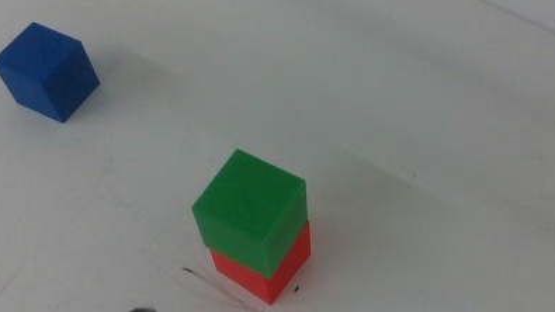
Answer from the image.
Input: In image pixels, stepping by dx = x of the green cube at (249, 210) minus x of the blue cube at (42, 65) moves you which way, right or left?
A. right
B. left
Output: A
Input: If the blue cube at (42, 65) swapped spots with whatever lies at the centre of the frame, would the blue cube at (42, 65) head right or left?
A. left
B. right
Output: B
